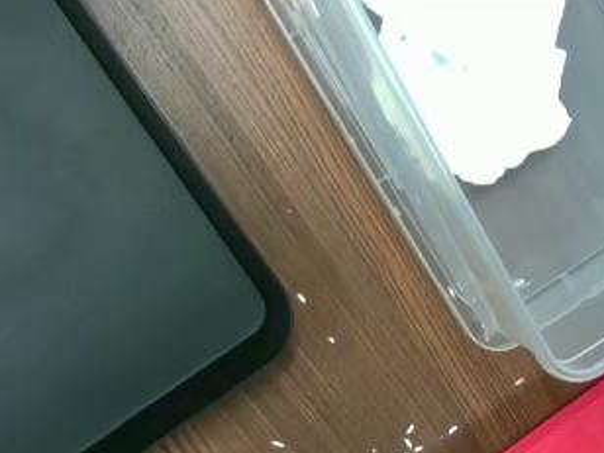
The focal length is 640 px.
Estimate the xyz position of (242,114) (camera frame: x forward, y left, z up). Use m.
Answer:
(0.335, 0.028, 0.055)

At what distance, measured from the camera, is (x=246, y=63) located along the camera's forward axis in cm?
33.6

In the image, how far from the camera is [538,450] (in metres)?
0.349

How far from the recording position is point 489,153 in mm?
328

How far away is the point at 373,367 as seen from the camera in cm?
34.0

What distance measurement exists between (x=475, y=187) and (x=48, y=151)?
21.2 cm

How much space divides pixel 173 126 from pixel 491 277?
0.573ft

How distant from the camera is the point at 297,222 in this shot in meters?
0.337

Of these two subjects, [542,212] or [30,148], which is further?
[542,212]

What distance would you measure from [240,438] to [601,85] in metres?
0.282

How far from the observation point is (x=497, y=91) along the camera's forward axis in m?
0.320

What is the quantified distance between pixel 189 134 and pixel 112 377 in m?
0.124

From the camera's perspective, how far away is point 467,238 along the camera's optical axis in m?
0.246

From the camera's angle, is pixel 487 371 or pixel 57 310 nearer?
pixel 57 310

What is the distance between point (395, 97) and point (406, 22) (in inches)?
3.36

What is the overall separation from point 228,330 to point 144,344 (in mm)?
40

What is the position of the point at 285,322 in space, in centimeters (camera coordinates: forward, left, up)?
(33.2, 0.8, -5.0)

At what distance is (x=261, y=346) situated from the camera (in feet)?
1.082

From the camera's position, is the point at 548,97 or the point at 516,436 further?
the point at 516,436

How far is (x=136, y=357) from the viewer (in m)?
0.325

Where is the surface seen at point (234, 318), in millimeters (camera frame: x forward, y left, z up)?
(329, 33, -47)
